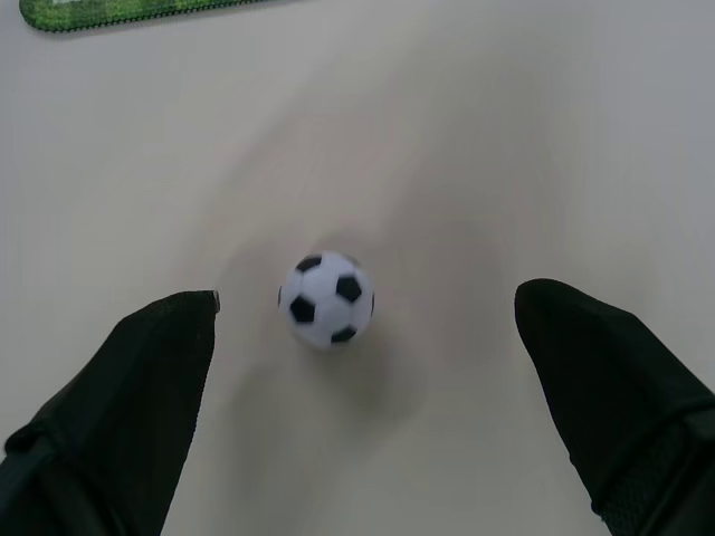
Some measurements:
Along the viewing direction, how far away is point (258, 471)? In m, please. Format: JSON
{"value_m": 0.100}
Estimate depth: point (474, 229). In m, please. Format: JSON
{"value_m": 0.132}
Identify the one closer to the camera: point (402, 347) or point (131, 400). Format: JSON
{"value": "point (131, 400)"}
